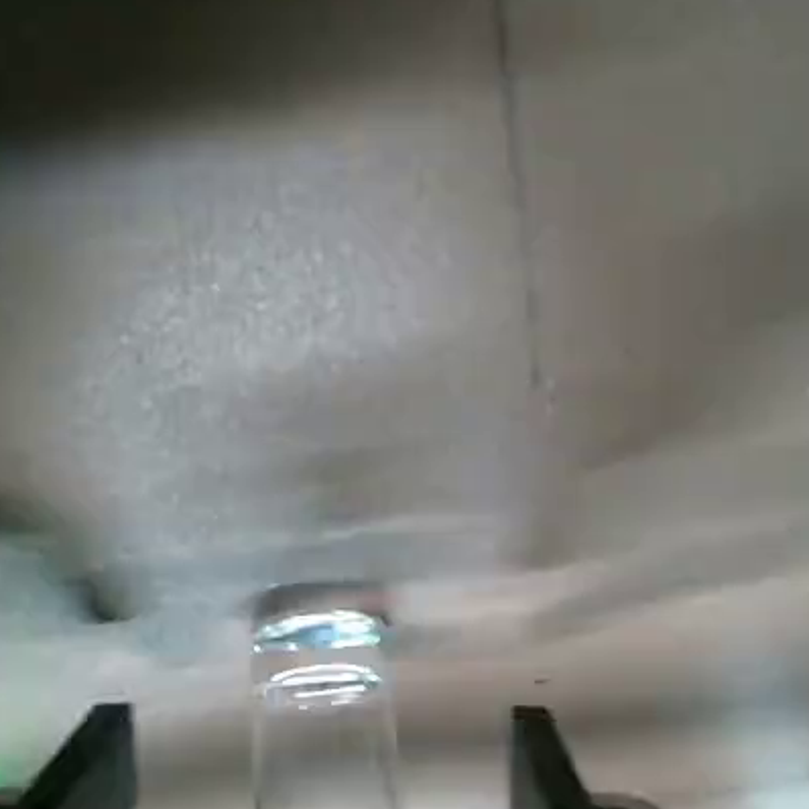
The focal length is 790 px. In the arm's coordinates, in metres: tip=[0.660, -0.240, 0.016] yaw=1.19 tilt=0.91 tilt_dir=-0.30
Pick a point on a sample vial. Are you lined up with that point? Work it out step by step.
Sample vial: at (318, 675)
Where the gripper would land if it went straight down: (319, 647)
Gap right in the image ≈ 0.000 m
Gap up in the image ≈ 0.015 m (measured in the arm's xy plane; from this camera angle, the point appears below the landing spot)
Image right, in the arm's axes = (cos(yaw), sin(yaw)) = (cos(1.19), sin(1.19)) = (0.372, 0.928)
Image up, in the arm's axes = (-sin(yaw), cos(yaw)) = (-0.928, 0.372)
Move = gap right × image right + gap up × image up = 0.000 × (0.372, 0.928) + 0.015 × (-0.928, 0.372) = (-0.014, 0.006) m
Target = tip + move = (0.660, -0.240) + (-0.014, 0.006) = (0.646, -0.234) m
Length of the move = √((-0.014)² + 0.006²) = 0.015 m
Lined up (within 0.02 m)? 0.015 < 0.02, so yes
